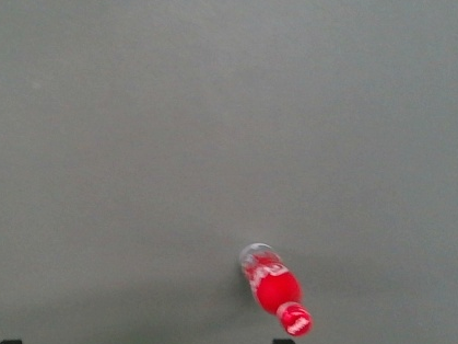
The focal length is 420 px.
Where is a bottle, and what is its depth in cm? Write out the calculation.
Pixel: (276, 286)
Edge pixels: (258, 303), (294, 276)
Span in the image = sqrt((294 - 258)^2 + (303 - 276)^2) = 45 px
Actual span: about 5.0 cm
Distance = focal length * actual span / span in the image = 420 * 5.0 / 45 = 46.7 cm
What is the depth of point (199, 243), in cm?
58.1
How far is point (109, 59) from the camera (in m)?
0.532
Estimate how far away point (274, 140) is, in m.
0.557
